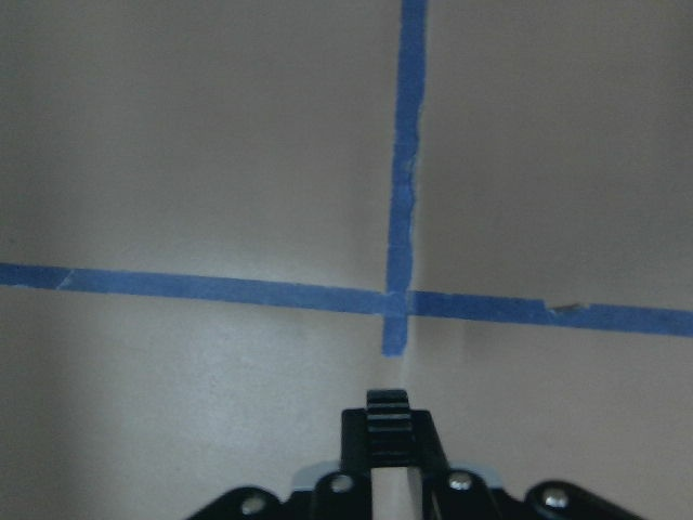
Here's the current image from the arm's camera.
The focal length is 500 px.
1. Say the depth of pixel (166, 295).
20.9 centimeters
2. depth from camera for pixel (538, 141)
17.9 centimeters
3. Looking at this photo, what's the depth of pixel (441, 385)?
20.1 centimeters
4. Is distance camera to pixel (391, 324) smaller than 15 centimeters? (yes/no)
no
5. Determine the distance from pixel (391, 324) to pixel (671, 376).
10.7 centimeters
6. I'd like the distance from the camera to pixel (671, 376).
18.8 centimeters
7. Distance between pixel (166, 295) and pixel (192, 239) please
2.7 centimeters
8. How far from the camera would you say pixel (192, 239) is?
20.3 centimeters
